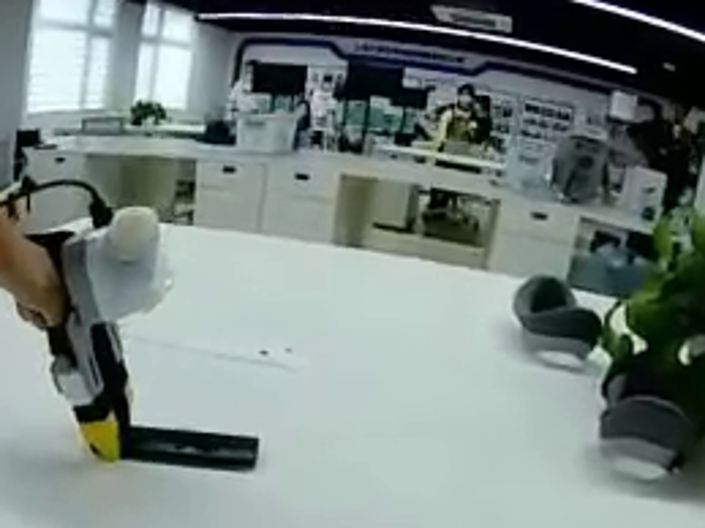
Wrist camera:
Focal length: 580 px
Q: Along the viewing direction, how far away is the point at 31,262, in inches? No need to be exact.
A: Roughly 14 in
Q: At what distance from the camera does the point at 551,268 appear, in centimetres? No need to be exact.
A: Roughly 263 cm
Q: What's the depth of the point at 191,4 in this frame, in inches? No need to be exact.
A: Roughly 191 in
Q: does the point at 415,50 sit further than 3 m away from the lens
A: Yes
